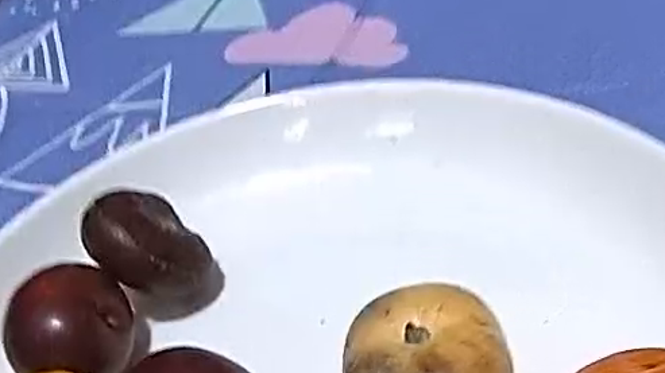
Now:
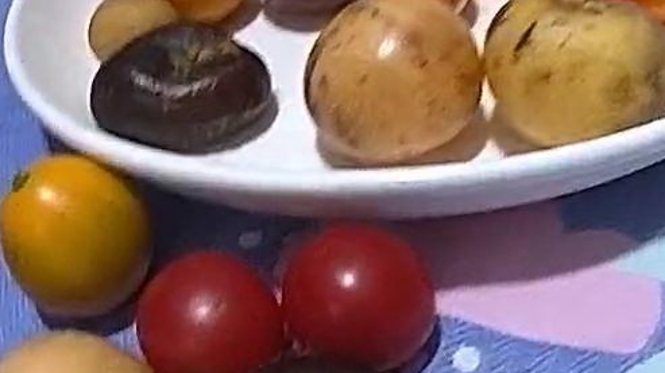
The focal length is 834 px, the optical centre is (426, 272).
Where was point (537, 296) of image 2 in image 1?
out of view
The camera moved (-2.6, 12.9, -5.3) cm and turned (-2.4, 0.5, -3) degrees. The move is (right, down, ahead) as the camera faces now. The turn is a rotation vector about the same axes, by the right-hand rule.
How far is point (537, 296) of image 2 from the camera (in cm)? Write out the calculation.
Match in image 1: out of view, so can't triangulate
Depth: about 18.5 cm
